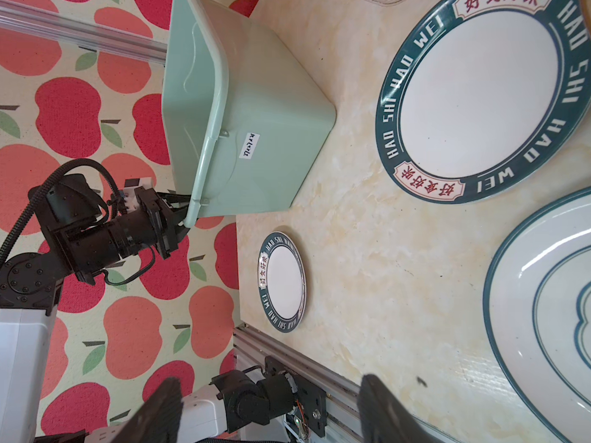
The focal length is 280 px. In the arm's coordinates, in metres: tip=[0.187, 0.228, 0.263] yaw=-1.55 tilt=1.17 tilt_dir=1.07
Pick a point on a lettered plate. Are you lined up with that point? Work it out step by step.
Lettered plate: at (578, 275)
Where the gripper would land if lowered straight down: (568, 303)
Gap right in the image ≈ 0.005 m
Gap up in the image ≈ 0.020 m
Image right, in the arm's axes = (cos(yaw), sin(yaw)) = (cos(-1.55), sin(-1.55)) = (0.021, -1.000)
Image up, in the arm's axes = (-sin(yaw), cos(yaw)) = (1.000, 0.021)
Move = gap right × image right + gap up × image up = 0.005 × (0.021, -1.000) + 0.020 × (1.000, 0.021) = (0.020, -0.005) m
Target = tip + move = (0.187, 0.228) + (0.020, -0.005) = (0.207, 0.223) m
Distance to move = √(0.020² + (-0.005)²) = 0.021 m
Lined up (within 0.02 m)? 0.021 ≥ 0.02, so no
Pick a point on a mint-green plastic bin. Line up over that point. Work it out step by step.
Mint-green plastic bin: at (248, 114)
Where the gripper would land if lowered straight down: (568, 303)
Gap right in the image ≈ -0.249 m
Gap up in the image ≈ 0.189 m
Image right, in the arm's axes = (cos(yaw), sin(yaw)) = (cos(-1.55), sin(-1.55)) = (0.021, -1.000)
Image up, in the arm's axes = (-sin(yaw), cos(yaw)) = (1.000, 0.021)
Move = gap right × image right + gap up × image up = -0.249 × (0.021, -1.000) + 0.189 × (1.000, 0.021) = (0.184, 0.253) m
Target = tip + move = (0.187, 0.228) + (0.184, 0.253) = (0.371, 0.481) m
Distance to move = √(0.184² + 0.253²) = 0.313 m
Lined up already (within 0.02 m)? 0.313 ≥ 0.02, so no
